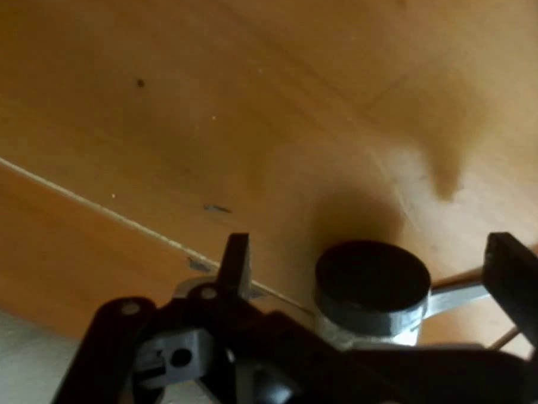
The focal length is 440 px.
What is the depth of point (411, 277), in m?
0.169
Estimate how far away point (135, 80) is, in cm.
15.4
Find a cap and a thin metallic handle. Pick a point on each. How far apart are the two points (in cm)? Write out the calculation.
Cap: at (373, 287), depth ≈ 16.5 cm
Thin metallic handle: at (455, 299), depth ≈ 19.9 cm
Difference across the image ≈ 4.6 cm
Depth difference = 19.9 - 16.5 = 3.4 cm
Straight-line distance = √(difference across the image² + depth difference²) = √(4.6² + 3.4²) = 5.7 cm
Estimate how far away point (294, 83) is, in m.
0.154
